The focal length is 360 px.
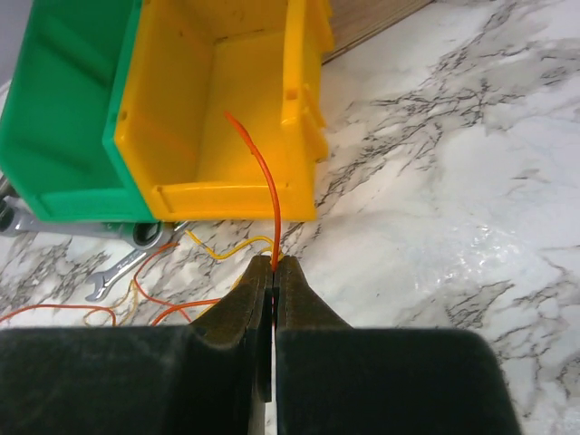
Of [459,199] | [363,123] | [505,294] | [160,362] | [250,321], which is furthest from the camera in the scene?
[363,123]

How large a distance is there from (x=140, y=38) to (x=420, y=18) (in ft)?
0.684

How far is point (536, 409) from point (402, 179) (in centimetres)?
14.6

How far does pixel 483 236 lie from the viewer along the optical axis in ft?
0.694

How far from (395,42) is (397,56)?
0.048 feet

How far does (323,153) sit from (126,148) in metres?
0.131

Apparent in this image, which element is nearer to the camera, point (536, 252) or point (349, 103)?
point (536, 252)

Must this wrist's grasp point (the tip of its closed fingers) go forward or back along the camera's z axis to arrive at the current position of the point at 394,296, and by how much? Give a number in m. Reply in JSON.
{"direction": "forward", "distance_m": 0.070}

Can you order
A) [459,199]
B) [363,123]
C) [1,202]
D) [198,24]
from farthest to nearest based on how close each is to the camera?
[1,202] → [198,24] → [363,123] → [459,199]

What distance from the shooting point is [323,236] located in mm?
248

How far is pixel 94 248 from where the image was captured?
1.061ft

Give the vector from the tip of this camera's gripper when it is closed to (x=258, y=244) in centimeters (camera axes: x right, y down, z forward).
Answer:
(-1.9, -0.1, 11.5)

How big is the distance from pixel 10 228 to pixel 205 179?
239 mm

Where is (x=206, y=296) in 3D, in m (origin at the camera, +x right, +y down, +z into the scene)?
(-0.065, 0.058, 0.266)

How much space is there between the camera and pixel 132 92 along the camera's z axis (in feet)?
0.745

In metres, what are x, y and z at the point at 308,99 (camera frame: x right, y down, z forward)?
(0.009, -0.067, 0.199)

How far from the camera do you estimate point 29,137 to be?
0.280 meters

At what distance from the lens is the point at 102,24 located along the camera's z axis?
29.9 centimetres

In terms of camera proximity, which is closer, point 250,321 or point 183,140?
point 250,321

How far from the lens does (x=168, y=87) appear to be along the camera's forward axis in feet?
0.837

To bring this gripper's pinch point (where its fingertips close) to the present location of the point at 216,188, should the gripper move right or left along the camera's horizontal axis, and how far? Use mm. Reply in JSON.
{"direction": "left", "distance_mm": 43}

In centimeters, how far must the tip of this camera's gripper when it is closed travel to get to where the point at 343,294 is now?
9.5

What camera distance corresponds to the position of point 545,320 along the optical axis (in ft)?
0.617

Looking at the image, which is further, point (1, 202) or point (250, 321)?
point (1, 202)

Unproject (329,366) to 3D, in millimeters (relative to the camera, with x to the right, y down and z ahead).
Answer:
(3, 13, 31)

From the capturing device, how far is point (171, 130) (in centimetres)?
25.9

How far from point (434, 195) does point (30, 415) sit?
23.2 centimetres
